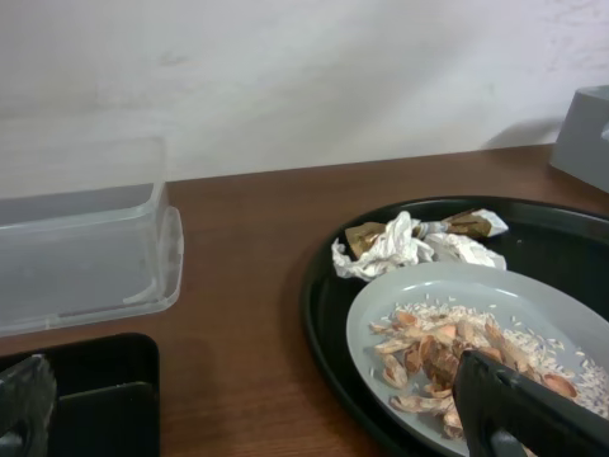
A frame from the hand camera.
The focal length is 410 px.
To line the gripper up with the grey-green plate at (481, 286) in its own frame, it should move 18.9 centimetres right and 12.4 centimetres down.
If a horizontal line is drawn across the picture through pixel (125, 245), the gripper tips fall below it.
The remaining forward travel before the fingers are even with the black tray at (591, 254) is 27.6 centimetres.
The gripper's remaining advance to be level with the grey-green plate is 22.1 centimetres.
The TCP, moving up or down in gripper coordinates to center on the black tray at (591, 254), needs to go 12.5 centimetres down.
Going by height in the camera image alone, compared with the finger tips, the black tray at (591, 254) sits higher.
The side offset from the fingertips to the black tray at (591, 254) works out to 32.5 centimetres right.
